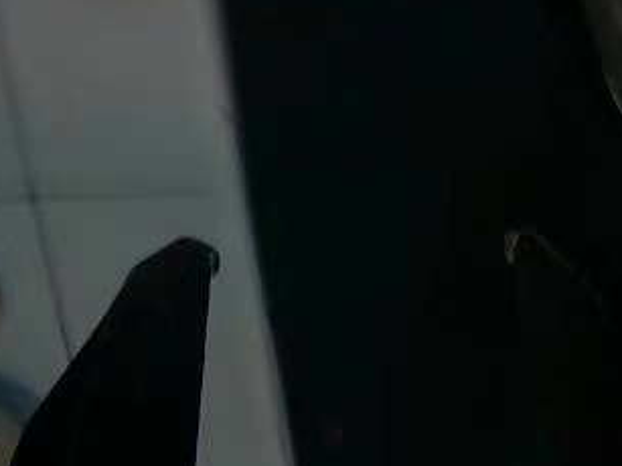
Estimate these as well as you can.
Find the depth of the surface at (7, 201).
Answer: 81.1 cm
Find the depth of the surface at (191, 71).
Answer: 73.0 cm
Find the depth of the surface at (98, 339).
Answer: 8.4 cm
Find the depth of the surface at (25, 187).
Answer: 80.3 cm
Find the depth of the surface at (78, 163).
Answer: 78.4 cm
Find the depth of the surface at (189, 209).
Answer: 78.8 cm
